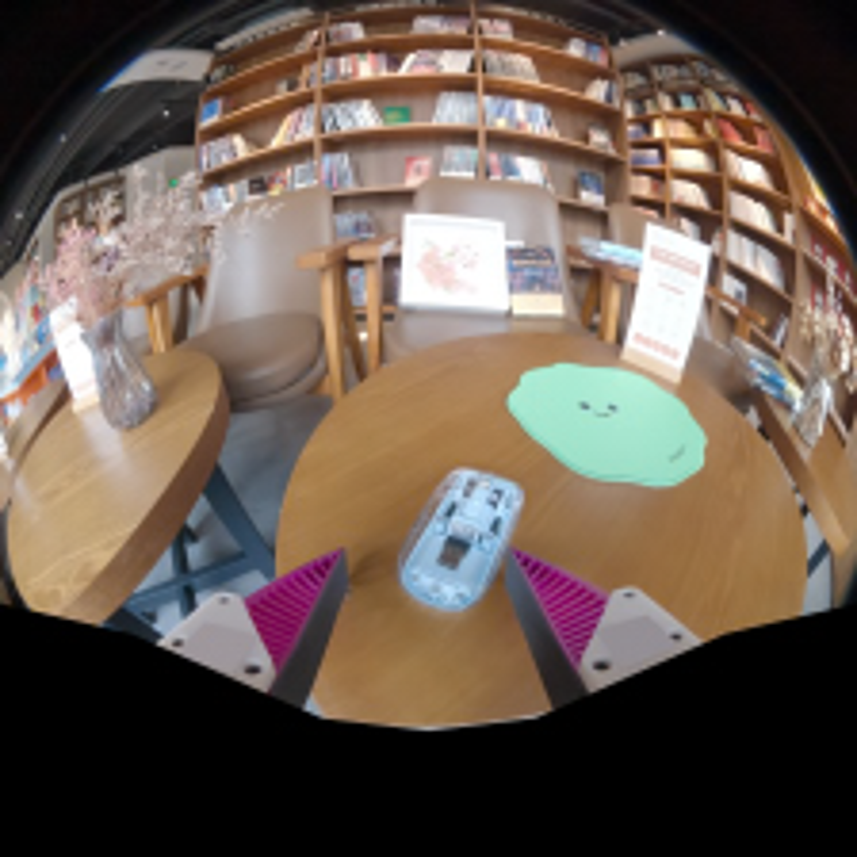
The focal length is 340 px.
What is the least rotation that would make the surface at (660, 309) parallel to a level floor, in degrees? about 88 degrees
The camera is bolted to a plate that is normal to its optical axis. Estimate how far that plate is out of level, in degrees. about 51 degrees
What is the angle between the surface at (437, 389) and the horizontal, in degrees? about 0 degrees
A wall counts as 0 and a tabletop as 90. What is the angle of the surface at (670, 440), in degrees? about 90 degrees
